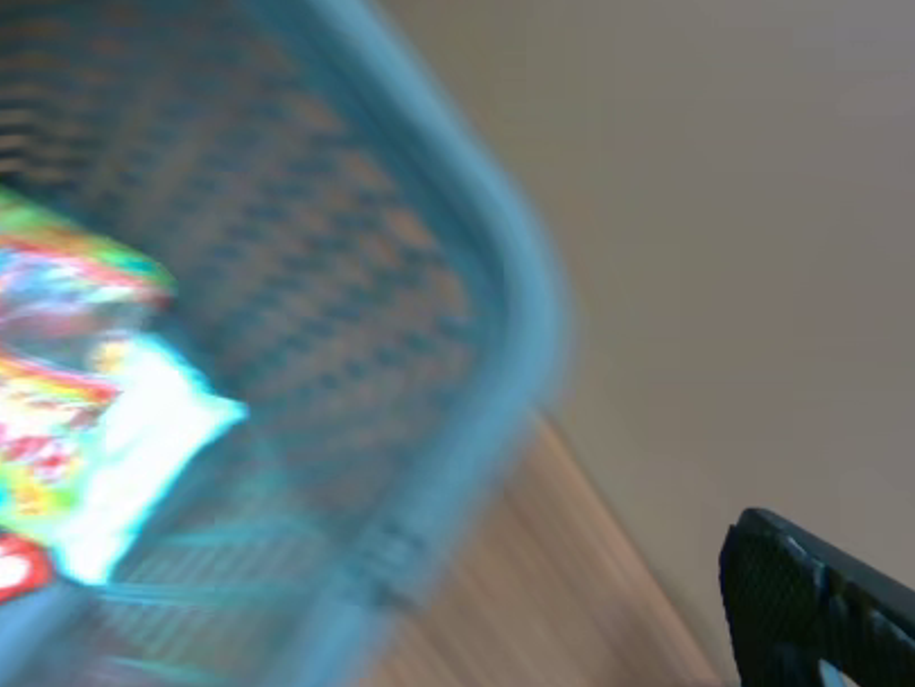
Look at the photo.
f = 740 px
Would the basket at x=105, y=41 be cut away before the middle if you cropped the photo bit by bit from its right side? No.
In a selfie-style mirrored version of this photo, is the basket at x=105, y=41 on the left side? No.
